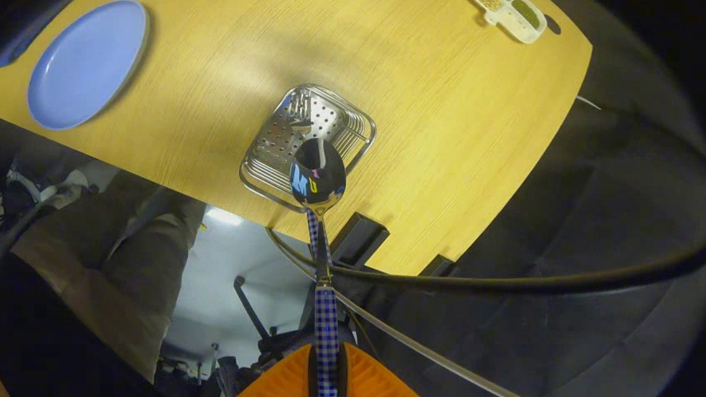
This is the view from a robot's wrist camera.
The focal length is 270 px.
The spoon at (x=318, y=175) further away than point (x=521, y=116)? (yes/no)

no

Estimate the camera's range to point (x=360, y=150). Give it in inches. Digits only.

12.2

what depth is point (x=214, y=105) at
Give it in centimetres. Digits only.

24.6

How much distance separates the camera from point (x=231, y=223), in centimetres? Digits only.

105.8

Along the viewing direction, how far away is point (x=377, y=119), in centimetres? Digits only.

30.0

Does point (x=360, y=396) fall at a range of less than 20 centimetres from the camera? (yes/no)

yes

